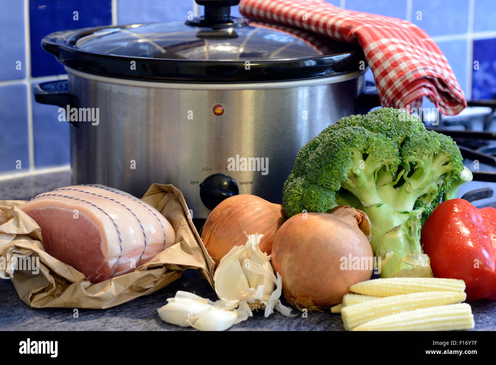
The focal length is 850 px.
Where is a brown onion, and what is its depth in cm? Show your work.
Position in the image: (321, 256)
Edges: (284, 296), (361, 211)
Span in the image = sqrt((361 - 284)^2 + (296 - 211)^2) = 115 px
Physical span ≈ 8.5 cm
Depth = focal length * physical span / span in the image = 850 * 8.5 / 115 = 62.8 cm
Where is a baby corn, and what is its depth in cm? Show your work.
Position in the image: (396, 306)
Edges: (342, 317), (464, 293)
Span in the image = sqrt((464 - 342)^2 + (317 - 293)^2) = 124 px
Physical span ≈ 9.1 cm
Depth = focal length * physical span / span in the image = 850 * 9.1 / 124 = 62.4 cm
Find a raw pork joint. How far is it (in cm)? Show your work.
Position in the image: (99, 229)
Edges: (20, 207), (173, 243)
Span in the image = sqrt((173 - 20)^2 + (243 - 207)^2) = 157 px
Physical span ≈ 12.1 cm
Depth = focal length * physical span / span in the image = 850 * 12.1 / 157 = 65.5 cm
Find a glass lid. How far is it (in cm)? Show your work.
Position in the image: (206, 44)
Edges: (77, 41), (349, 47)
Span in the image = sqrt((349 - 77)^2 + (47 - 41)^2) = 272 px
Physical span ≈ 24.2 cm
Depth = focal length * physical span / span in the image = 850 * 24.2 / 272 = 75.6 cm
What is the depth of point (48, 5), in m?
0.920
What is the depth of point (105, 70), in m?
0.707
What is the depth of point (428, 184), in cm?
68.4
